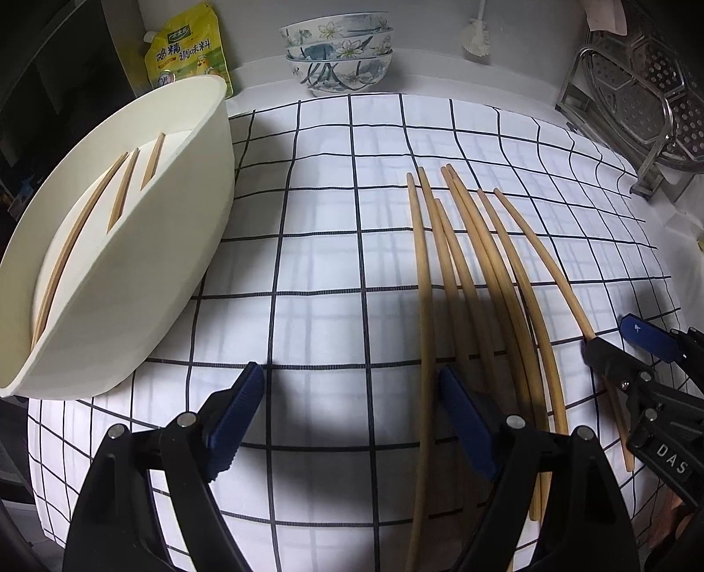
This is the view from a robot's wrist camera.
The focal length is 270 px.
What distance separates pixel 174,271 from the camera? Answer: 10.5 centimetres
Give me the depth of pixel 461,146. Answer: 19.5 centimetres
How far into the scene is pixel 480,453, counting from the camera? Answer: 6.8 centimetres
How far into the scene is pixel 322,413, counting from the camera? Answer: 11.3 centimetres
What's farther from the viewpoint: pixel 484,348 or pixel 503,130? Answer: pixel 503,130
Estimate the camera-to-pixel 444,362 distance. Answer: 12.1 centimetres
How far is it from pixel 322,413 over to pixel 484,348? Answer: 8.4 centimetres
